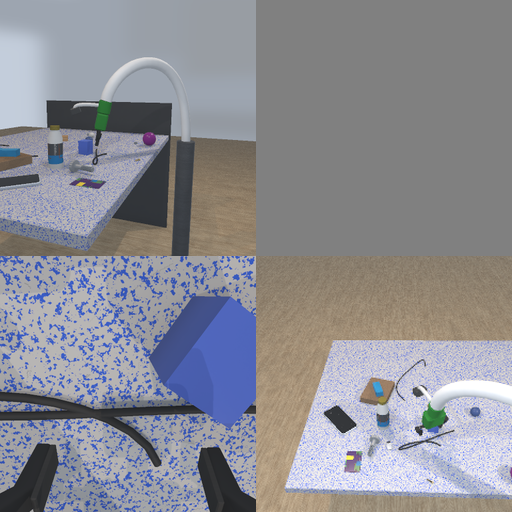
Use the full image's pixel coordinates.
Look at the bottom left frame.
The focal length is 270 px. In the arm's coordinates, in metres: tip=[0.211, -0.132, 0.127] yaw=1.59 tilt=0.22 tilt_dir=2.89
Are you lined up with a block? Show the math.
Block: pixel (219, 357)
Where the gripper would land: (124, 414)
Gap right in the image ≈ 0.038 m
Gap up in the image ≈ 0.049 m
Image right, in the arm's axes = (cos(yaw), sin(yaw)) = (cos(1.59), sin(1.59)) = (-0.019, 1.000)
Image up, in the arm's axes = (-sin(yaw), cos(yaw)) = (-1.000, -0.019)
Move = gap right * image right + gap up * image up = 0.038 * (-0.019, 1.000) + 0.049 * (-1.000, -0.019) = (-0.050, 0.037) m
New position = tip + move = (0.211, -0.132) + (-0.050, 0.037) = (0.161, -0.095) m
Length of the move = sqrt((-0.050)^2 + 0.037^2) = 0.062 m
Lined up (within 0.02 m)? 0.062 >= 0.02, so no
